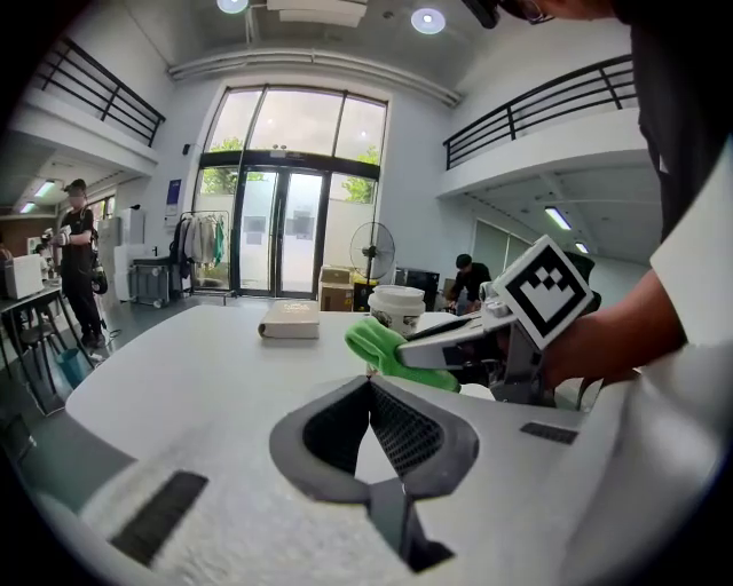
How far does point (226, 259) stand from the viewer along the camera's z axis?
8.779 feet

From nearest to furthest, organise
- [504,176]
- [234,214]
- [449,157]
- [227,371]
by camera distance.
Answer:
1. [227,371]
2. [504,176]
3. [234,214]
4. [449,157]

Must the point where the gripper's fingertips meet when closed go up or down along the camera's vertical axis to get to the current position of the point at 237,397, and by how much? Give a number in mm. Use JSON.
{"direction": "down", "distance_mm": 124}

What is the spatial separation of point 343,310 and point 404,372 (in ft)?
8.053

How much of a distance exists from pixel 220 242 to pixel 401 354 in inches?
125.17

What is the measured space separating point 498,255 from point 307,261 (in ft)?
15.677

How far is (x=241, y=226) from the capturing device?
8.681ft

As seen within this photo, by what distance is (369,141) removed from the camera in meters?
2.839

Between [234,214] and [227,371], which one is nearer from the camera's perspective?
[227,371]

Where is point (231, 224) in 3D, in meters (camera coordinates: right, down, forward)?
(-2.404, -1.180, 2.513)

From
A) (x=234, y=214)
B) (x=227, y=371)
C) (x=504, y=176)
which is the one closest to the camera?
(x=227, y=371)

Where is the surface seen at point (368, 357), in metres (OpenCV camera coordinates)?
(0.002, 0.083, 0.205)

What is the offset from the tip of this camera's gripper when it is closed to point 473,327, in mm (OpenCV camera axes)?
(94, -18, 39)

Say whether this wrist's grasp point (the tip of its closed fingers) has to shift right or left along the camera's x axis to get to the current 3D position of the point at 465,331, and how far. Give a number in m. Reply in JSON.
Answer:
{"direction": "right", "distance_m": 0.086}

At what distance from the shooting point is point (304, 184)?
2.786 m

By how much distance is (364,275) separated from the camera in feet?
9.236

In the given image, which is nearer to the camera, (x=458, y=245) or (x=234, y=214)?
(x=234, y=214)

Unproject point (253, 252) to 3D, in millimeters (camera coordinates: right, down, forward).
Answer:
(-2086, -713, 2822)

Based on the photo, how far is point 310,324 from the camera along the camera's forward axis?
0.440m

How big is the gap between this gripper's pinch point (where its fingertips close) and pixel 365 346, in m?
0.095

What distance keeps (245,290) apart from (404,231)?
326.5 cm

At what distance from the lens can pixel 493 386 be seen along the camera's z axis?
0.446 ft

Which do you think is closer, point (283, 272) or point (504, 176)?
point (504, 176)

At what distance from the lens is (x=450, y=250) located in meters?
3.515

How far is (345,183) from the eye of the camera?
2971 mm

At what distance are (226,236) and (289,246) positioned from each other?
3.685 feet

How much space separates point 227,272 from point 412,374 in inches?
149.18
